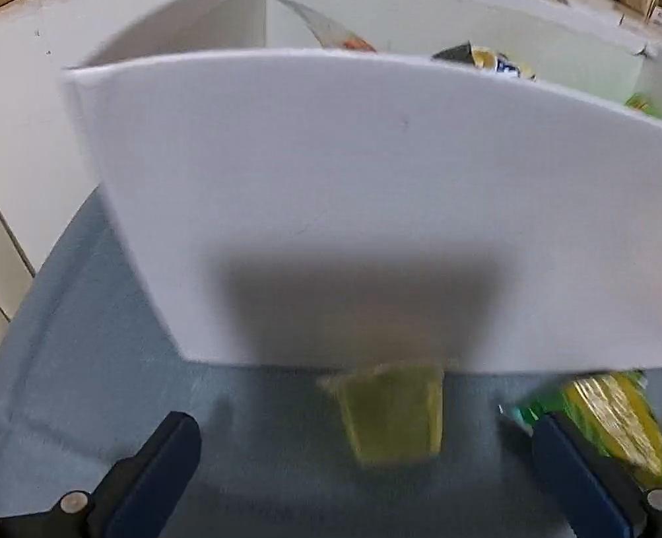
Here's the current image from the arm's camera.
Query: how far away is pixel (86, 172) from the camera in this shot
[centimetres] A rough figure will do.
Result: Close to 41 centimetres.
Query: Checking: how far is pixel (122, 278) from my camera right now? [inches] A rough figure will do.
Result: Looks like 7 inches.
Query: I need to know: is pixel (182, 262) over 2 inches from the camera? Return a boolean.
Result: True
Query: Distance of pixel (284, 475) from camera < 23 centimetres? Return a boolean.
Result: True
